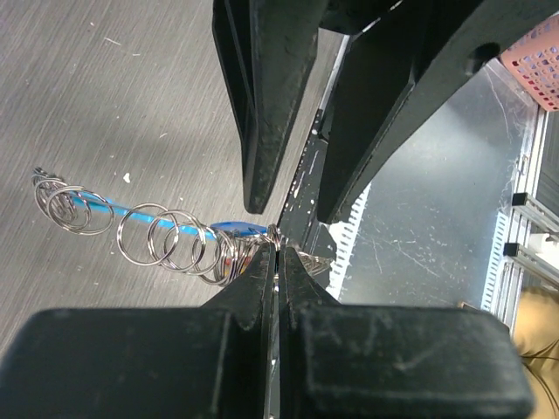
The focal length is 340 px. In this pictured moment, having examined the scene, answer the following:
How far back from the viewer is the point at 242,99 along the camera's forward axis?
12.9 centimetres

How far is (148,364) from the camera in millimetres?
31

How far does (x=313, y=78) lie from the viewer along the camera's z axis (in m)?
0.51

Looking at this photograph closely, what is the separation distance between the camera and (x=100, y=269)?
359 mm

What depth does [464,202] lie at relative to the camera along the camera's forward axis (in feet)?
2.14

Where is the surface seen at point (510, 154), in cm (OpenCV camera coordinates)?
(50.4, -12.5, 74.0)

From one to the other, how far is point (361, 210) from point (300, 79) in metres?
0.45

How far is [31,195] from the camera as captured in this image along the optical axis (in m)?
0.34

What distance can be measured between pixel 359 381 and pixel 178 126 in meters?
0.41

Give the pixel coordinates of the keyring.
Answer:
(167, 240)

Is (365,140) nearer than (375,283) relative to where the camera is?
Yes

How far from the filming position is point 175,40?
1.352 ft

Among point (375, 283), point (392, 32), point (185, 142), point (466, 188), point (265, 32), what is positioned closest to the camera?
point (265, 32)

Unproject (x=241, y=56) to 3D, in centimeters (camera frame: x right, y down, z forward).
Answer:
(-1.3, -5.2, 11.5)

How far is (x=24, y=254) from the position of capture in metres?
0.33

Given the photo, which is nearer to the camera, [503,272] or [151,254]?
[151,254]

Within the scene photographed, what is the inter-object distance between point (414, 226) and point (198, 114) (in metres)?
0.39

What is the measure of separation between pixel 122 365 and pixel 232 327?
1.3 cm
